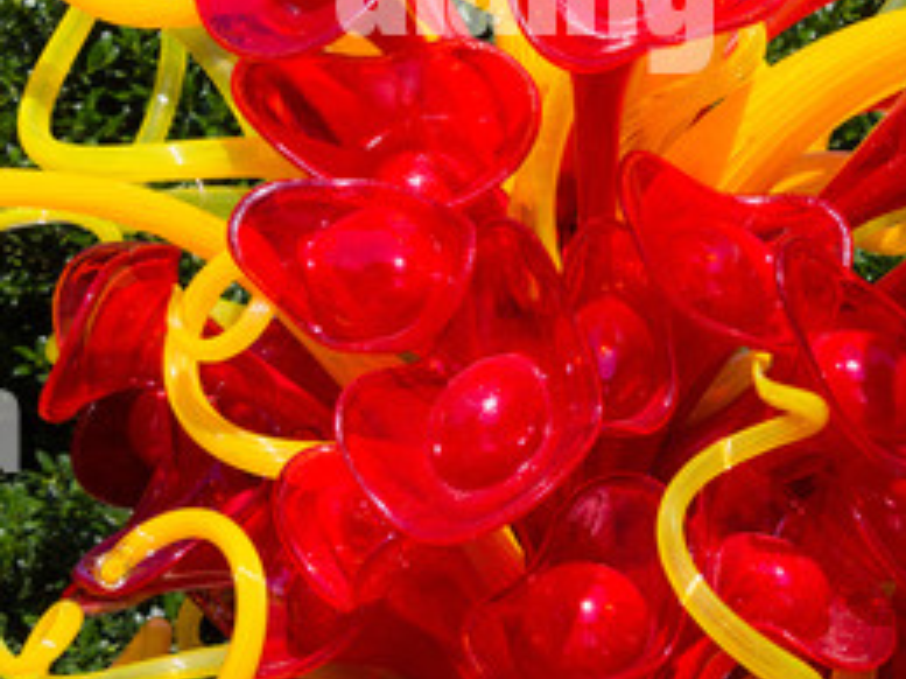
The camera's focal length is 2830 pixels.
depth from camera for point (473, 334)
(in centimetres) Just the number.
257
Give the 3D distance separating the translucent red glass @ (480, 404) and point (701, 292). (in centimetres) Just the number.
22
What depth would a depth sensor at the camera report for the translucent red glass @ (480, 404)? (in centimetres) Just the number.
247
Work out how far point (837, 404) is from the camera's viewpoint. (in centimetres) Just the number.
247
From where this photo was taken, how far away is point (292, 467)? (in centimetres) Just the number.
255
